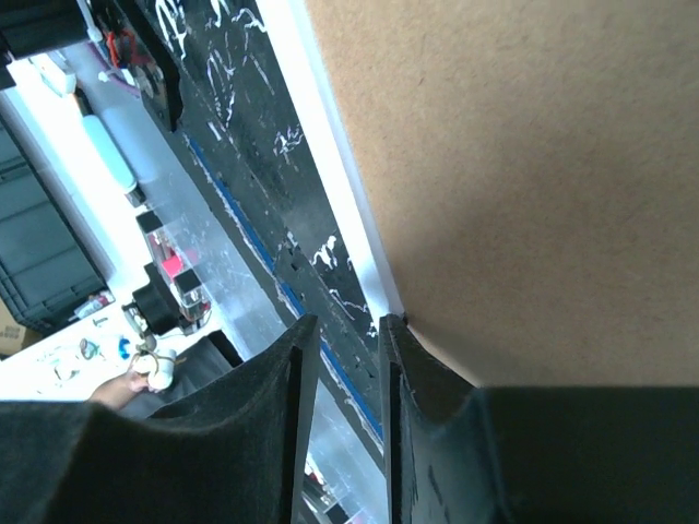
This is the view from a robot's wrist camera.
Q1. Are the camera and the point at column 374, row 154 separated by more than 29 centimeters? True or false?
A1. false

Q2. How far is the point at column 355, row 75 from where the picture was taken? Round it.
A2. about 11 centimeters

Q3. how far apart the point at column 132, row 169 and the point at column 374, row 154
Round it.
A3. about 63 centimeters

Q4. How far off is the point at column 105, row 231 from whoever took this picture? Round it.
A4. about 206 centimeters

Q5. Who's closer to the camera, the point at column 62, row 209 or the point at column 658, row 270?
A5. the point at column 658, row 270

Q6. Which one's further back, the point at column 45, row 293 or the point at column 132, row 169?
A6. the point at column 45, row 293

